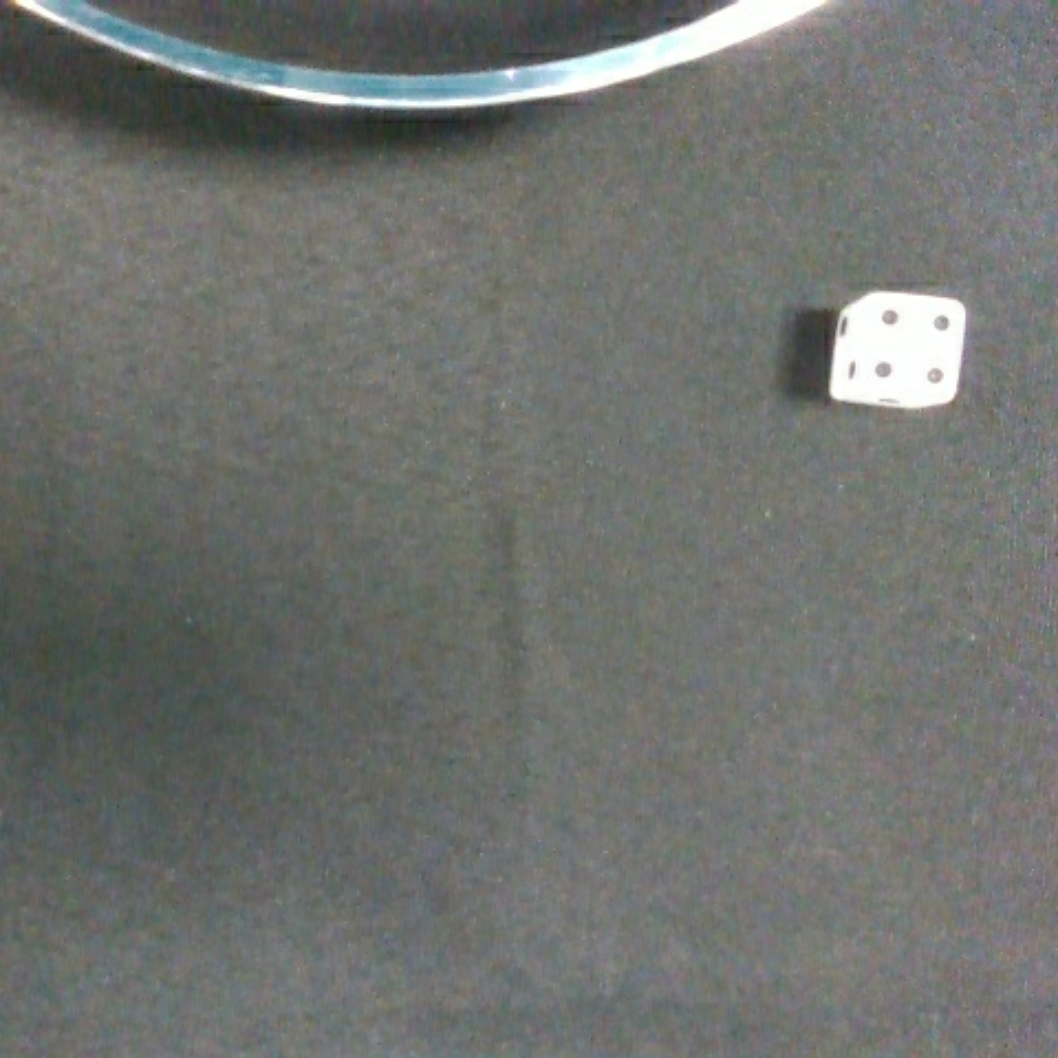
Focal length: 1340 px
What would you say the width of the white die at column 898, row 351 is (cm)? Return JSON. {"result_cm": 2}
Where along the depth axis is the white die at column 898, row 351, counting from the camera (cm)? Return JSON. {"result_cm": 23}
